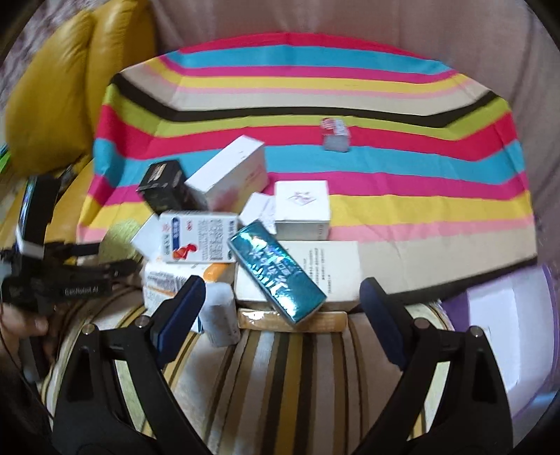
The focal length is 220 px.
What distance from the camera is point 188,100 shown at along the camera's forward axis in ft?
1.347

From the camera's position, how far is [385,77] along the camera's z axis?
0.437m

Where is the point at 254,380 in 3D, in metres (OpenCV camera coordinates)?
(-0.019, 0.106, 0.111)

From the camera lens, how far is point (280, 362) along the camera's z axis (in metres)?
0.126

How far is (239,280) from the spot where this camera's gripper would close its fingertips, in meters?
0.041

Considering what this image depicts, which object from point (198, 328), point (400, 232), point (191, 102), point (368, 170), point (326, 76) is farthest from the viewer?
point (326, 76)

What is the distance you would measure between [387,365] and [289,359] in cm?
7.1

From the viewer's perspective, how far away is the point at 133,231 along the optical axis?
221 millimetres

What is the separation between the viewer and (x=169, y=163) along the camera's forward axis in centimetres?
18.3

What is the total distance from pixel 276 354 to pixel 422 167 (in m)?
0.332

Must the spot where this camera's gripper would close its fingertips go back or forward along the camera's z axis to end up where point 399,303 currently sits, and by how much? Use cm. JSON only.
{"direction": "back", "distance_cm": 5.0}

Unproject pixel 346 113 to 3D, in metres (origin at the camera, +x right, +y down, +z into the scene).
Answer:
(0.130, -0.214, 0.390)

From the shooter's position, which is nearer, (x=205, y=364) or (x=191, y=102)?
(x=205, y=364)

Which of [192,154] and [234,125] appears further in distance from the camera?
[234,125]

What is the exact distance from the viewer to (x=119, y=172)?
301mm

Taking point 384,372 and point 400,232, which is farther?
point 400,232

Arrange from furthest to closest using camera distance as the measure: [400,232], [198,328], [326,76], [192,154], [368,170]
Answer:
[326,76] → [192,154] → [368,170] → [400,232] → [198,328]

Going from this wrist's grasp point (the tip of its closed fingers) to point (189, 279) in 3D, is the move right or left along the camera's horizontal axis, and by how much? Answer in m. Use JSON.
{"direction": "left", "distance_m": 0.050}

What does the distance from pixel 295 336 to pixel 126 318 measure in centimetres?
15.6

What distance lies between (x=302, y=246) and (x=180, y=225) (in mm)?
100

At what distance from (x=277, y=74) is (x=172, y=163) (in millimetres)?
422

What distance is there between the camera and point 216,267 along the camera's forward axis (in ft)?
0.544

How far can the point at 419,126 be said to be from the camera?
0.370 m

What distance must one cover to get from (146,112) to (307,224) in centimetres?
41.8

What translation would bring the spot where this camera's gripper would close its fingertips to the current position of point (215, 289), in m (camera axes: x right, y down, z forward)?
(-0.047, 0.012, 0.009)

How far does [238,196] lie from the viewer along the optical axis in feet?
0.755

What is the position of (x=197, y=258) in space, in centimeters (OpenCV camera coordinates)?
(-7.1, 3.3, 16.8)
